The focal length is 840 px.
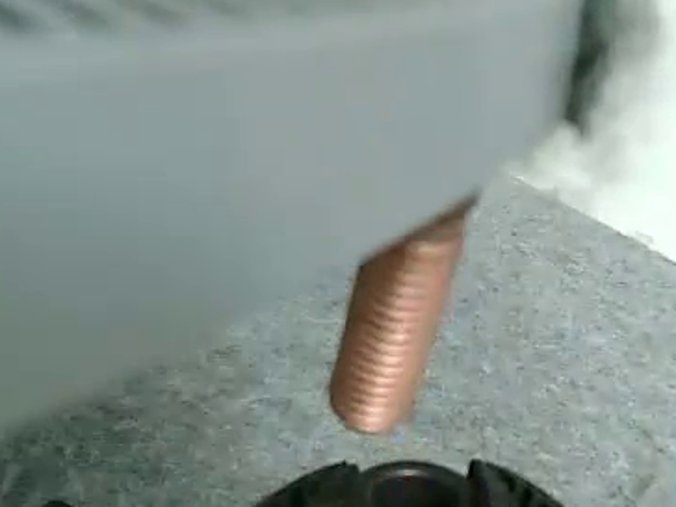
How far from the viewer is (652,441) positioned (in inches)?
12.71

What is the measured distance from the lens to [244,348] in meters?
0.332

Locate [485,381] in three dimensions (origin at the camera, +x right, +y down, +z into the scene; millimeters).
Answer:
(60, 53, 338)

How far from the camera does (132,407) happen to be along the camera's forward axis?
11.65 inches

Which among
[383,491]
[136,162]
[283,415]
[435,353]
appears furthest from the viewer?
[435,353]

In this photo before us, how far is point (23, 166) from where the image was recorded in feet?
0.132

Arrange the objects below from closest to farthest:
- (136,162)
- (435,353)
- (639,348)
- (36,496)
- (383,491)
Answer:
(136,162), (383,491), (36,496), (435,353), (639,348)

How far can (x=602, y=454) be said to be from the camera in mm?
311

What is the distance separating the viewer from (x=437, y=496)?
0.122 metres

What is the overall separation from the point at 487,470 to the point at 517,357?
23.9 cm

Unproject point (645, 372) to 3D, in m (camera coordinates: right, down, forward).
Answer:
(0.139, 0.053, 0.363)

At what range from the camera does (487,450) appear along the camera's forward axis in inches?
11.90

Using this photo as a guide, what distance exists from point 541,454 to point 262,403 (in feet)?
0.347

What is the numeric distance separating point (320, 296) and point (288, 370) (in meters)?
0.055

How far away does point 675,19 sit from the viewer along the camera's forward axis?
1.416 feet

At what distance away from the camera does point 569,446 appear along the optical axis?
31.1 centimetres

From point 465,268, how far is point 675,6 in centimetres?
17.7

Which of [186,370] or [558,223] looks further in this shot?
[558,223]

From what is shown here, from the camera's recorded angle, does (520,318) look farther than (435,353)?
Yes

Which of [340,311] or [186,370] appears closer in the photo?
[186,370]

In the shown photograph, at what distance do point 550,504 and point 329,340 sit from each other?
9.29 inches

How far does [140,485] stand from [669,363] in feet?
0.789

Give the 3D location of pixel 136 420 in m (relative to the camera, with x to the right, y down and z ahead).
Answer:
(-0.067, 0.057, 0.291)
